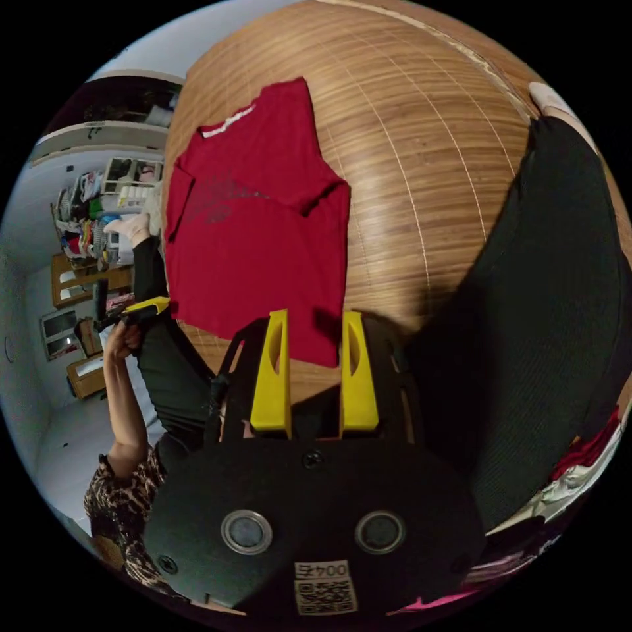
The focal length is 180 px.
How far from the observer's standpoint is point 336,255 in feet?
0.565

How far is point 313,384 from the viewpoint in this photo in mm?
242

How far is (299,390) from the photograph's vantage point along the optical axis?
25.6 cm

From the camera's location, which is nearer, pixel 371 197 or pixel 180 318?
pixel 371 197

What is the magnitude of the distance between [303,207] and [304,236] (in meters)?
0.030

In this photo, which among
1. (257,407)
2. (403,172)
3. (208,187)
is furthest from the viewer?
(208,187)

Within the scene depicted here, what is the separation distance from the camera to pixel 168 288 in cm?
36.4

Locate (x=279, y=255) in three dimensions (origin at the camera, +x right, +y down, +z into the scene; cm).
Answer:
(-4.4, -7.6, 20.2)

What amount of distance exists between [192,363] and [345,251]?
1.251 ft

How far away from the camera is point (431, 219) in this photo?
0.130 m

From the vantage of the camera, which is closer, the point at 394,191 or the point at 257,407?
the point at 257,407

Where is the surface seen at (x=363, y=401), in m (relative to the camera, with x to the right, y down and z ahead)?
(0.018, 0.032, 0.066)

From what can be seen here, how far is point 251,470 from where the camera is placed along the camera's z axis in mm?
41

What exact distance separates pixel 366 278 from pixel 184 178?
1.303 feet

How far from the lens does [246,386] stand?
72 millimetres

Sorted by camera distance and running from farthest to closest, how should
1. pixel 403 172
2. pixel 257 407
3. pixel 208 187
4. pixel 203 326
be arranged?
pixel 203 326 > pixel 208 187 > pixel 403 172 > pixel 257 407

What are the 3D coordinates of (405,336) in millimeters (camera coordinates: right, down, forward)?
(88, 15, 171)

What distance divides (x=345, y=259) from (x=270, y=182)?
132 mm

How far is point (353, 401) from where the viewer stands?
0.067 m

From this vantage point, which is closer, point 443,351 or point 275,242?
point 443,351

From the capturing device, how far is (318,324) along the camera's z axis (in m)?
0.206

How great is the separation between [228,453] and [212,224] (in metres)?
0.304

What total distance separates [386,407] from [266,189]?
0.792 ft
